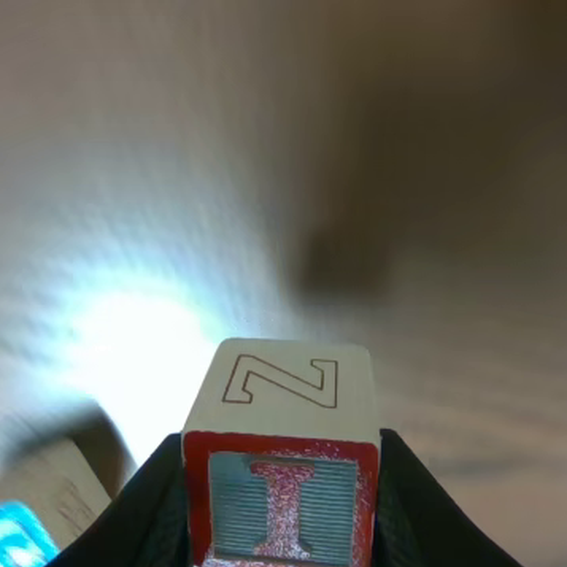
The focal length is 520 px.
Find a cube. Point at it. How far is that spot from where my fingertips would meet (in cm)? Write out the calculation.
Where the fingertips would meet: at (270, 472), depth ≈ 9.5 cm
Cube: at (281, 428), depth ≈ 7.6 cm
Forward = object depth − fingertip depth = 7.6 − 9.5 = -1.9 cm
Right of the fingertips ≈ 0.2 cm
Down from the fingertips ≈ -1.4 cm
Distance = √(forward² + right² + down²) = √((-1.9)² + 0.2² + (-1.4)²) = 2.4 cm
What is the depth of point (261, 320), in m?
0.148
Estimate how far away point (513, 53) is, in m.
0.128
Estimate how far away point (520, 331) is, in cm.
14.6
